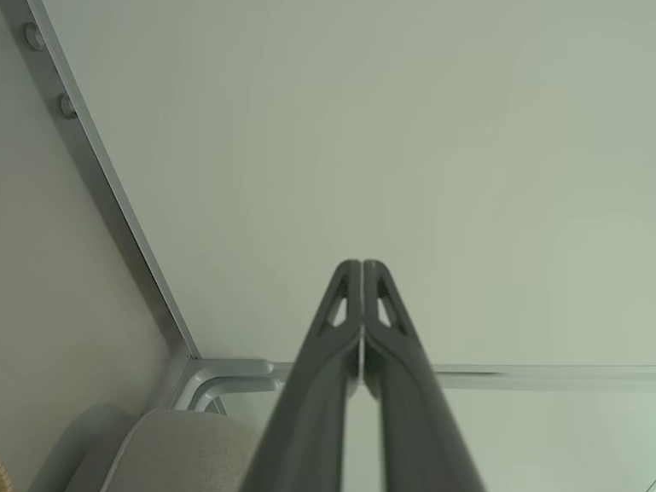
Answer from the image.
Question: Which is closer to where the photo was taken from, the point at 322,9 or the point at 496,450?
Answer: Pretty sure it's the point at 322,9.

Question: How much distance separates the camera from the point at 592,182? [cm]
Answer: It's about 54.6 centimeters away.

Question: If you stretched a string from the point at 15,374 straight to the point at 563,180, how long would it be? [cm]
Answer: My estimate is 78.7 centimeters.

Question: Taking depth into account, what's the distance between the point at 322,9 and the point at 592,182? [cm]
Answer: Straight line: 41.8 centimeters.

